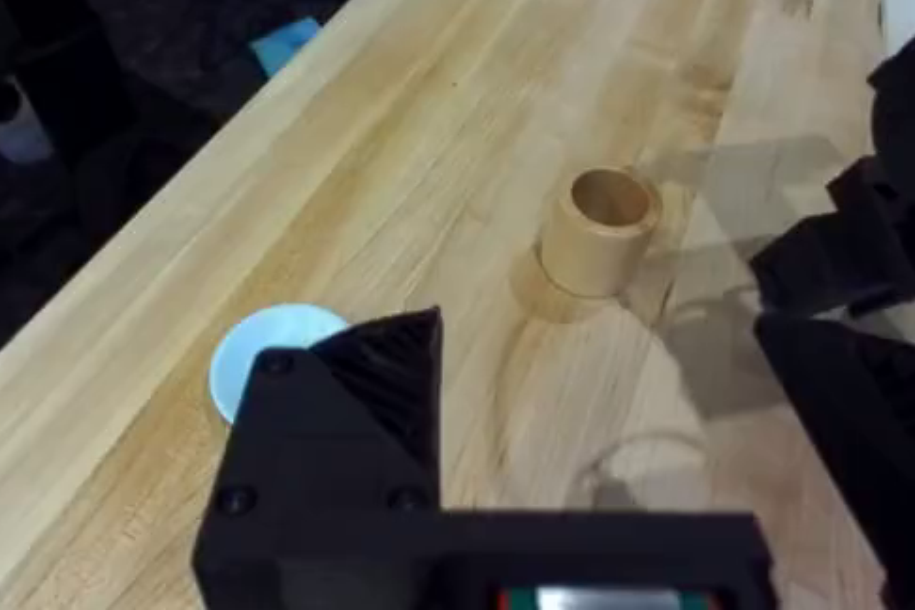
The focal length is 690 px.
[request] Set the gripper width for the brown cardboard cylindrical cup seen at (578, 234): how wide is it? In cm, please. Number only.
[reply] 5.6
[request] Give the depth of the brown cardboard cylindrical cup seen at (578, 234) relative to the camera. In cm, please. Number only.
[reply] 37.3
